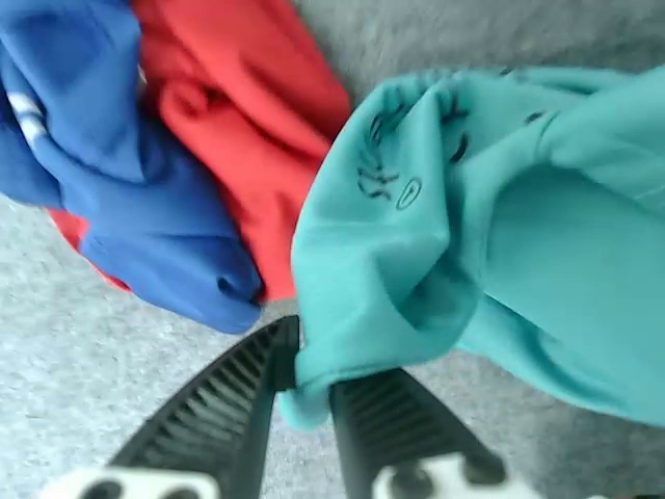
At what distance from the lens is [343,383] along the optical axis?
11.2 centimetres

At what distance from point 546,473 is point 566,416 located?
0.099 feet

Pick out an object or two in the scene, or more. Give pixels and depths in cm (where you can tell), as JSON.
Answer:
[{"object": "blue shirt", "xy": [104, 177], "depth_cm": 15.1}, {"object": "teal shirt", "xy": [488, 239]}, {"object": "red shirt", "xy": [249, 135], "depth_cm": 16.6}]

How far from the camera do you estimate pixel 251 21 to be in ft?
0.58

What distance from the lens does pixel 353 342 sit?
11.2cm

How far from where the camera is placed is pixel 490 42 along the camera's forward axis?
0.20 metres

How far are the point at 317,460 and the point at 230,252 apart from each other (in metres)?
0.14

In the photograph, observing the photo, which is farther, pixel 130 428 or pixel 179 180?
pixel 130 428

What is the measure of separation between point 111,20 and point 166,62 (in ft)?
0.07

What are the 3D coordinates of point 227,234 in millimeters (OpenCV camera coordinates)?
(-40, -6, 180)

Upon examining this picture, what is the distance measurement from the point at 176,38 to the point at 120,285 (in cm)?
13.1

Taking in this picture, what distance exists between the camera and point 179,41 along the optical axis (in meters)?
0.17

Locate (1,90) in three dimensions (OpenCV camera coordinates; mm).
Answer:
(-114, -55, 162)

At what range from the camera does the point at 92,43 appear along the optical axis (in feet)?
0.51

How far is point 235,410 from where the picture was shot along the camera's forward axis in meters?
0.10

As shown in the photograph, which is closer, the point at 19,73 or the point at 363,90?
the point at 19,73

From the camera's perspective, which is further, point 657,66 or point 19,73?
point 657,66

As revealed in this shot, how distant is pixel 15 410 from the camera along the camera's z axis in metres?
0.29
